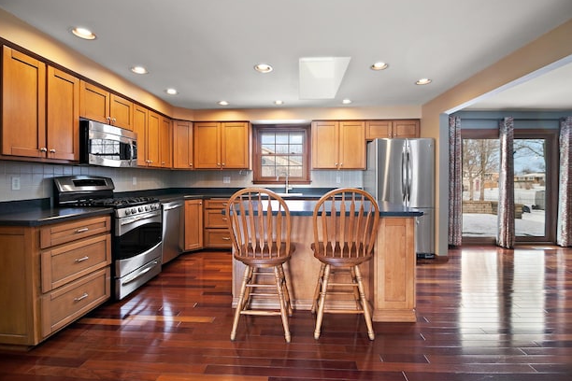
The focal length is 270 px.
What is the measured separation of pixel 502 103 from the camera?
422 centimetres

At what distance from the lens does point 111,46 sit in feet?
8.22

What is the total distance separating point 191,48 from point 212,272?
2519mm

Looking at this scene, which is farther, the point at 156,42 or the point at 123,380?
the point at 156,42

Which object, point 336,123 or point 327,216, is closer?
point 327,216

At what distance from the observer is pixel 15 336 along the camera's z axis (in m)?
1.87

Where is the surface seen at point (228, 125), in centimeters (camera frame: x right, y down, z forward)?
(-98, -111, 467)

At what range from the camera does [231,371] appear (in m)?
1.66

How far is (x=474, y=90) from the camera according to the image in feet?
10.4

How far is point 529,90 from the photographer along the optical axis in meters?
3.59

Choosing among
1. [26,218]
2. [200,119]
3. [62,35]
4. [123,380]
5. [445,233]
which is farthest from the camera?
[200,119]

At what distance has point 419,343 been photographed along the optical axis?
75.4 inches

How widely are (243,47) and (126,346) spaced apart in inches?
101

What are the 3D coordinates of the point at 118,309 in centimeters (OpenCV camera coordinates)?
(-149, 106, 247)

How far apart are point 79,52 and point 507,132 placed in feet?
19.7

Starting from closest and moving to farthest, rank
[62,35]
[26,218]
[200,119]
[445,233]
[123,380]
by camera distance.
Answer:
[123,380] < [26,218] < [62,35] < [445,233] < [200,119]

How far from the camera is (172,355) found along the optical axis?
5.95ft

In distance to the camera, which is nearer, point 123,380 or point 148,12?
point 123,380

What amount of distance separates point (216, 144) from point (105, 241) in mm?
2550

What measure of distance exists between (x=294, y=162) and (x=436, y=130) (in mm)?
2349

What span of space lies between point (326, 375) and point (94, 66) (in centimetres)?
345

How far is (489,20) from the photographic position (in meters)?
2.02

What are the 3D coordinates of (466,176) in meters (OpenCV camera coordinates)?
(3.18, -0.24, 4.77)
